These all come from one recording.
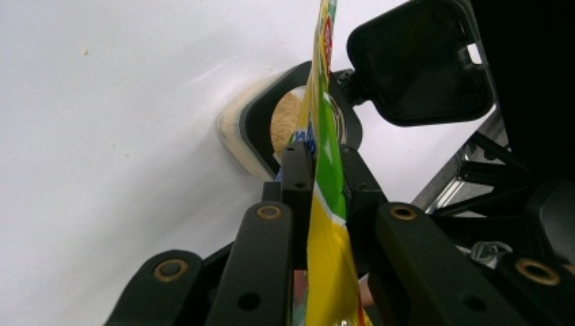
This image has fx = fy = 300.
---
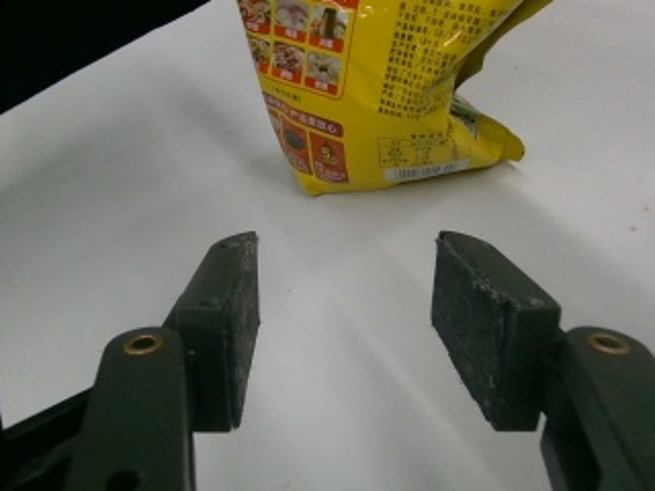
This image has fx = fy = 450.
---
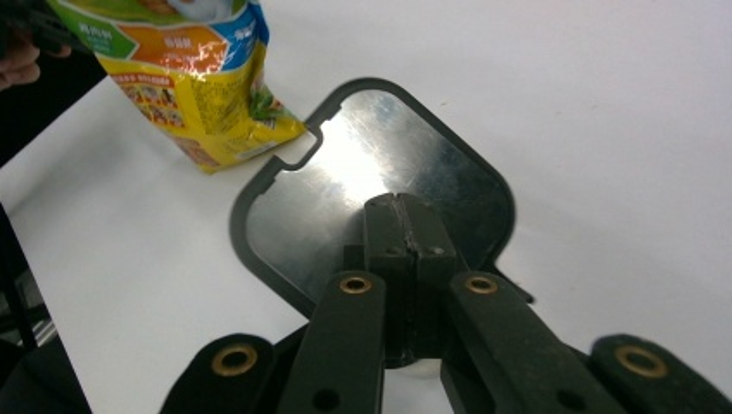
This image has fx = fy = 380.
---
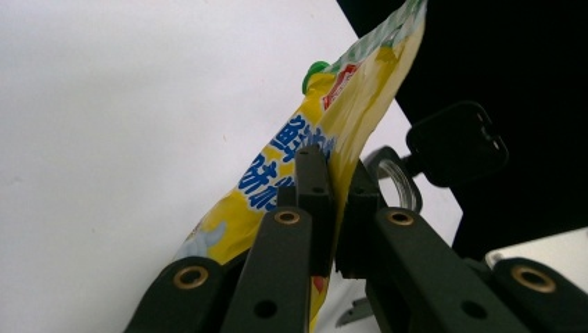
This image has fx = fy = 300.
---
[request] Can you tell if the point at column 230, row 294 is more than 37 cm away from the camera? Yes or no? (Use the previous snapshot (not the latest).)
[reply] No.
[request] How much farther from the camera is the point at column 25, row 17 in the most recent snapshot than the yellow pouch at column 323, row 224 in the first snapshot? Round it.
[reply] 13 cm.
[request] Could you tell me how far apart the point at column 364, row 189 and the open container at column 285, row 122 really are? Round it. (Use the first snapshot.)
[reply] 11 cm.
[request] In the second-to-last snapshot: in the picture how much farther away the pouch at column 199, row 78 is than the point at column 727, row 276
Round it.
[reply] 6 cm.
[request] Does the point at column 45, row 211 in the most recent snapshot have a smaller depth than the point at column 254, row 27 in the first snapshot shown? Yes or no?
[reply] Yes.
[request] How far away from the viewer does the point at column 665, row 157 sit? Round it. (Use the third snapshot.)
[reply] 20 cm.
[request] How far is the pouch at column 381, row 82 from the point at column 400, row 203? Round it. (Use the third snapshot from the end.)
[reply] 7 cm.
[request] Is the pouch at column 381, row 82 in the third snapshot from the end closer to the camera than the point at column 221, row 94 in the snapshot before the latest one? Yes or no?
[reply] Yes.
